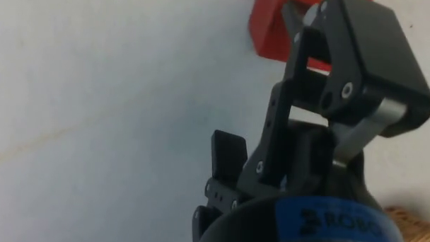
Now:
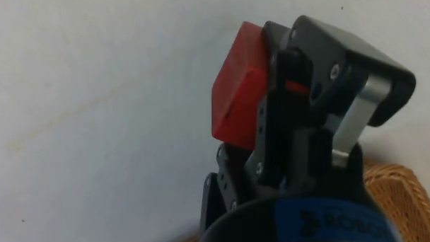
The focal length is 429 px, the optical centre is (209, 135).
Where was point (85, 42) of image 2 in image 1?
[50, 54]
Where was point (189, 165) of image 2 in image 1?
[182, 215]
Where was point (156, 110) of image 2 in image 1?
[144, 147]
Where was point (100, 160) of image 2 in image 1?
[61, 207]
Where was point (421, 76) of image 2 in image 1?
out of view
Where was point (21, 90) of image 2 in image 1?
out of view
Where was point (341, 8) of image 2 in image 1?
[408, 26]
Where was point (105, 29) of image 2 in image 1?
[80, 37]
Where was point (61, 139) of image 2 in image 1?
[7, 181]
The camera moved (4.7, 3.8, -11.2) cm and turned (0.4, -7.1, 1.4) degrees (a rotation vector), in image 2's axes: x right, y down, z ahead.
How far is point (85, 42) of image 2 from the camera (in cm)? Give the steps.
Match in image 1: (50, 54)
Lens distortion: small
Corrected for the turn = (50, 54) rotated by (-0.4, 7.1, -1.4) degrees = (106, 63)
Shift in x = 106 − 85 = 21 px
Pixels from centre = 106 − 209 = -103 px
Depth = (focal length × move right − pixels from centre × move ahead) ÷ shift = (429 × 4.7 − (-103) × (-11.2)) ÷ 21 = (2016.3 − 1153.6) ÷ 21 = 862.7 ÷ 21 = 41.1 cm
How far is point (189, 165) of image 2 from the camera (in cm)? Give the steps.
Match in image 1: (182, 215)
Lens distortion: small
Corrected for the turn = (182, 215) rotated by (-0.4, 7.1, -1.4) degrees = (237, 218)
Shift in y = 218 − 165 = 53 px
Pixels from centre = 218 − 135 = 83 px
Depth = (focal length × move down − pixels from centre × move ahead) ÷ shift = (429 × 3.8 − 83 × (-11.2)) ÷ 53 = (1630.2 − (-929.6)) ÷ 53 = 2559.8 ÷ 53 = 48.3 cm
